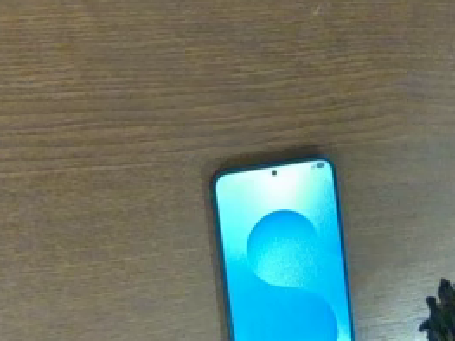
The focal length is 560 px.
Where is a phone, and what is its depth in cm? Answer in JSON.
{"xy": [275, 199], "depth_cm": 32.8}
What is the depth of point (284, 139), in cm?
34.0
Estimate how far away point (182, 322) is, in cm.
33.0
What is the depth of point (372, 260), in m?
0.35
